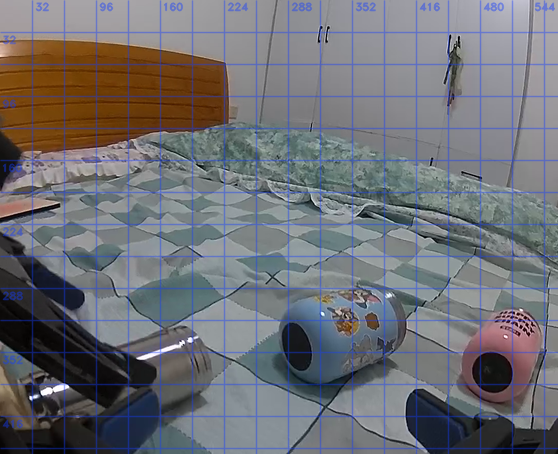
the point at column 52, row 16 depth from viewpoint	136.4 cm
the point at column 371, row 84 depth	224.0 cm
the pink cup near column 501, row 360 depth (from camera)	32.1 cm
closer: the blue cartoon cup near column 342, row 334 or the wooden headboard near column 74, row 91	the blue cartoon cup
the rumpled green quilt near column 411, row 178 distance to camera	107.1 cm
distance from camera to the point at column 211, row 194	109.2 cm
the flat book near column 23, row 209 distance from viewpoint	81.9 cm
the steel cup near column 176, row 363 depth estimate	28.1 cm
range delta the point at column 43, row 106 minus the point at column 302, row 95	-115.3 cm
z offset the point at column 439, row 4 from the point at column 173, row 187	78.5 cm
